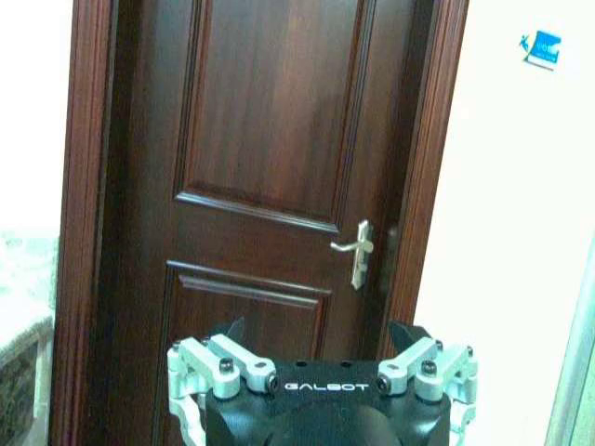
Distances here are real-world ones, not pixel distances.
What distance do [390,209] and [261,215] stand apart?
0.331 m

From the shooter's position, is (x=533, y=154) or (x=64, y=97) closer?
(x=64, y=97)

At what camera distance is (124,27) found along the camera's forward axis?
24.23 inches

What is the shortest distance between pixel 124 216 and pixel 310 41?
53.9cm

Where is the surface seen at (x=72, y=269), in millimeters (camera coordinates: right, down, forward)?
(-465, 67, 620)

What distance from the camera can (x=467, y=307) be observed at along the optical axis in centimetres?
76.5

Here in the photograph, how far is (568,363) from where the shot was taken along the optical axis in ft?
2.577

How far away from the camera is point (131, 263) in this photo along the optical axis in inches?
28.36

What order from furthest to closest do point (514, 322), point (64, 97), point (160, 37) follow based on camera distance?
point (514, 322)
point (160, 37)
point (64, 97)

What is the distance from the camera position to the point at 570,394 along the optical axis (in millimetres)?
780

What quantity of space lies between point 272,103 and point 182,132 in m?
0.220

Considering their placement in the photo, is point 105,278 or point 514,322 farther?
point 514,322

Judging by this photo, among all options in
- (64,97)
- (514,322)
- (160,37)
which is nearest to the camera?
(64,97)

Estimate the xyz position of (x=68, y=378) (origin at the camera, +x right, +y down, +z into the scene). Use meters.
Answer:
(-0.492, 0.243, 0.644)

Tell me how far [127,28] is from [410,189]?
2.202 feet

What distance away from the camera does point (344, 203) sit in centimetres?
80.2

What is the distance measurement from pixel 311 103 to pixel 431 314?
500 millimetres

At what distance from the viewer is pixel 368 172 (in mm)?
797

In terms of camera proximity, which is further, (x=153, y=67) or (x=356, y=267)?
(x=356, y=267)

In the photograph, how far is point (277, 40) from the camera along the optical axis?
0.725 m

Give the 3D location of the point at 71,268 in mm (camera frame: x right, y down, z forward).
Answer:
(-468, 64, 619)

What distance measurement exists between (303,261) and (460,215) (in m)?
0.401

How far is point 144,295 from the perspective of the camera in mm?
744
